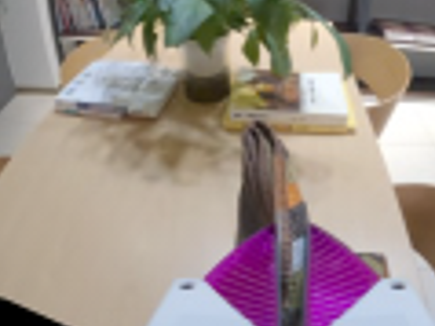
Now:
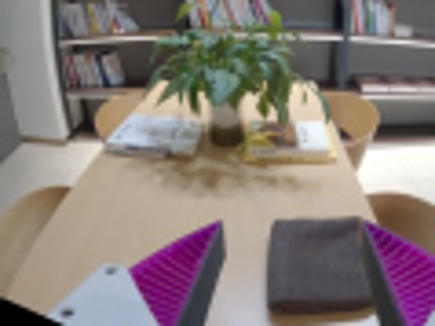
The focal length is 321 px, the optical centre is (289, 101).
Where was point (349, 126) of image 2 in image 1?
[370, 79]
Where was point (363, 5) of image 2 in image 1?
out of view
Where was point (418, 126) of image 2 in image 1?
out of view
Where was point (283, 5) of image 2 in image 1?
out of view
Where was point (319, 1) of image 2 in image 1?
out of view
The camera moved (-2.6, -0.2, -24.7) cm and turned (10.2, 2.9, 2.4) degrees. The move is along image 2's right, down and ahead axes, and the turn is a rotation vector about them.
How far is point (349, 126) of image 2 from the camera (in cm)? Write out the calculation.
Same point in image 1: (370, 79)
Lens distortion: small
With the camera's turn undone = (370, 79) rotated by (-10.2, -2.9, -2.4) degrees = (353, 133)
Shift in y = 133 - 126 = 7 px, too small to triangulate
Estimated depth ~ 132.6 cm
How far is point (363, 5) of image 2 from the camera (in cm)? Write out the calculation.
Same point in image 1: out of view, so can't triangulate
Estimated depth ~ 214.2 cm
